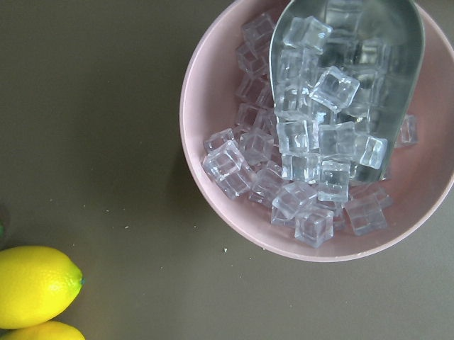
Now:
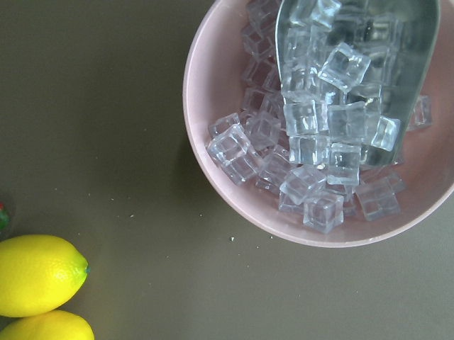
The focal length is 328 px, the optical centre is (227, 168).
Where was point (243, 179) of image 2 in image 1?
[237, 193]
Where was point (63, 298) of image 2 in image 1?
[58, 309]
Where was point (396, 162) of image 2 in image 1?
[383, 178]
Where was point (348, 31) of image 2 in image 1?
[339, 53]
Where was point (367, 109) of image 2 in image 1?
[356, 129]
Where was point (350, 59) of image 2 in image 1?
[340, 81]
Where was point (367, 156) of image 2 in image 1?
[357, 172]
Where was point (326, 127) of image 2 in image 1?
[317, 146]
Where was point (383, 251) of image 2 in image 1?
[371, 262]
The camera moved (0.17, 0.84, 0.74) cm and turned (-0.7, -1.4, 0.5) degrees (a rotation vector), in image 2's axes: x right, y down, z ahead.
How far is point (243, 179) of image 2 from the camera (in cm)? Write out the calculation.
In image 1: (237, 193)
Lens distortion: small
With the camera's turn undone = (237, 193) rotated by (0.7, 1.4, -0.5) degrees = (245, 189)
Parallax in y = 189 − 179 = 10 px
Pixels from centre = 189 − 168 = 21 px
Depth = (focal length × move down − pixels from centre × move ahead) ÷ parallax = (328 × 0.84 − 21 × 0.74) ÷ 10 = (275.52 − 15.54) ÷ 10 = 259.98 ÷ 10 = 26.0 cm
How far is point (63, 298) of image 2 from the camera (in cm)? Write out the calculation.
In image 1: (58, 309)
Lens distortion: small
With the camera's turn undone = (58, 309) rotated by (0.7, 1.4, -0.5) degrees = (70, 304)
Parallax in x = 70 − 63 = 7 px, too small to triangulate
Estimated depth ≈ 27.8 cm
